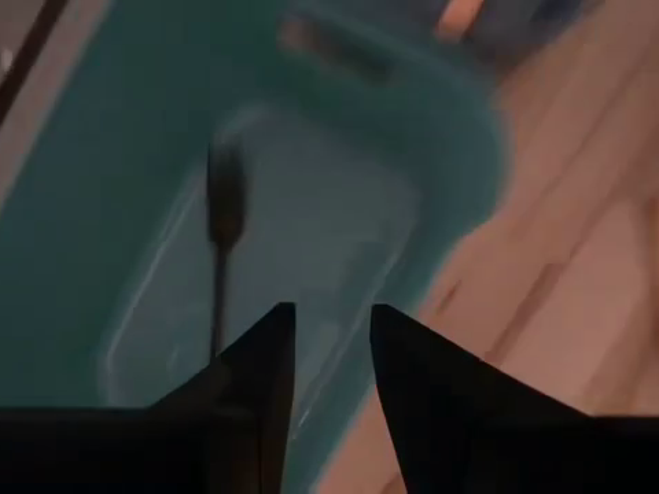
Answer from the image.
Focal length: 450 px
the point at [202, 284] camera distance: 29 centimetres
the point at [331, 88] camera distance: 24 centimetres
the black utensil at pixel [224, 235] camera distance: 29 centimetres
